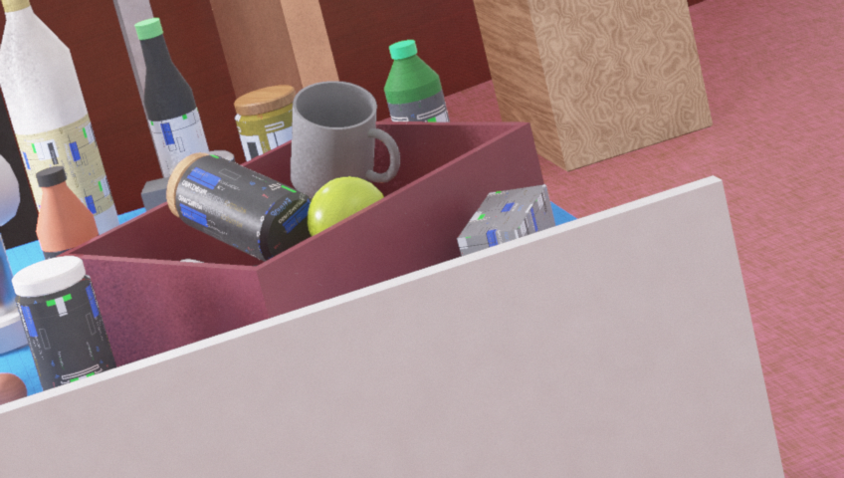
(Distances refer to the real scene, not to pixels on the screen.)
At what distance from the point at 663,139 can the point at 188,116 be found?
84.53 inches

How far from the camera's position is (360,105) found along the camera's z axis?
254.7 cm

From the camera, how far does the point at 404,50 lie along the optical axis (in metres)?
2.773

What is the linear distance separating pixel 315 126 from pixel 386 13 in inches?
123.26

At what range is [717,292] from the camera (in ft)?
6.884

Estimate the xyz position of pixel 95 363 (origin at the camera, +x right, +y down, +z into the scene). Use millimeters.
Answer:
(-307, 117, 2249)

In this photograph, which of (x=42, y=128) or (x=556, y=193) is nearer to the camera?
(x=42, y=128)

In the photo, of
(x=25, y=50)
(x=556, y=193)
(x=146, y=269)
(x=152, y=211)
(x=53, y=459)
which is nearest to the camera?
(x=53, y=459)

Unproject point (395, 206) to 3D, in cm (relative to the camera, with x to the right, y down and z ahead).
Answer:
(-2.6, -3.1, 231.8)

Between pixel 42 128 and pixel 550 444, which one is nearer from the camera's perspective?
pixel 550 444

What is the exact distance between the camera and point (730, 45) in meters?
5.510

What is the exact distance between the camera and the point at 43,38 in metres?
2.786

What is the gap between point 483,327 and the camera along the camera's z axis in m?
2.045

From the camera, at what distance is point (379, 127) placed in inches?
102.21

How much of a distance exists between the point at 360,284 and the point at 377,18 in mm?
3334

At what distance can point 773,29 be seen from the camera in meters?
5.552

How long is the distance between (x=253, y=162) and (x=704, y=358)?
66.0 cm
